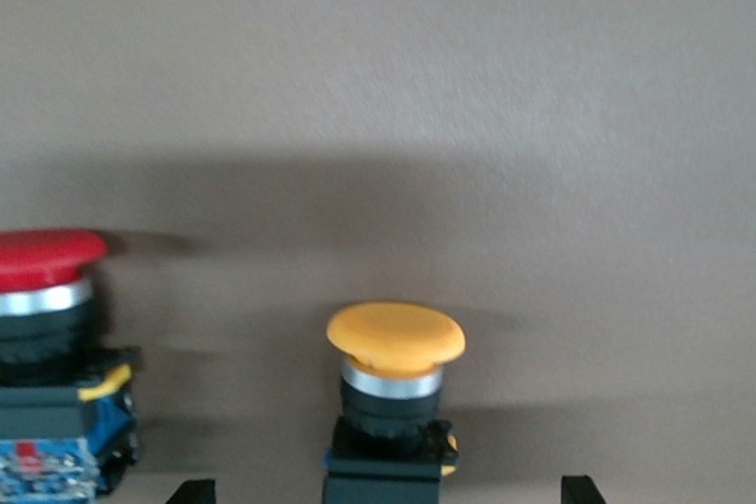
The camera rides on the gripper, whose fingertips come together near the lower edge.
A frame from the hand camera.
L/R of the red button @ (26, 255) w.r.t. gripper = left
wrist-cam TCP alignment to the yellow button @ (394, 337) (millimetres) = 2 right; 42 up
fingers to the yellow button @ (394, 337) forward along the tool axis (millimetres) = 6
